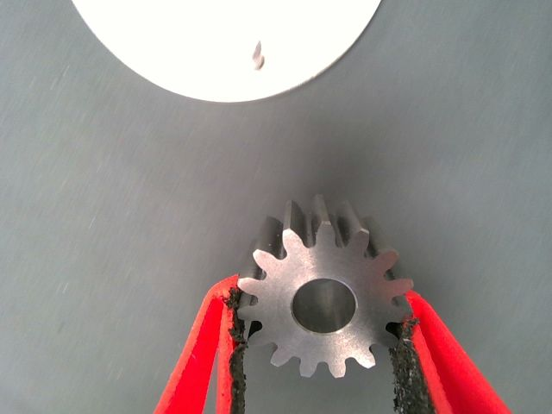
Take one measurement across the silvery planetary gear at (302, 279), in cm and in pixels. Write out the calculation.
Real size ≈ 3.7 cm
Edge pixels: (253, 256), (392, 322)
Apparent size = √((392 − 253)² + (322 − 256)²) = 154 px
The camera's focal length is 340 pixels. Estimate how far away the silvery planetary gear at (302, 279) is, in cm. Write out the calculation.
Depth = focal length × real size ÷ apparent size = 340 × 3.7 ÷ 154 = 8.2 cm
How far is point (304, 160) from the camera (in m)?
0.152
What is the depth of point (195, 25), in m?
0.132
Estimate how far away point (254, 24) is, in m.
0.133
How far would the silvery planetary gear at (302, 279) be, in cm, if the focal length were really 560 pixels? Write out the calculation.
Depth = focal length × real size ÷ apparent size = 560 × 3.7 ÷ 154 = 13.5 cm
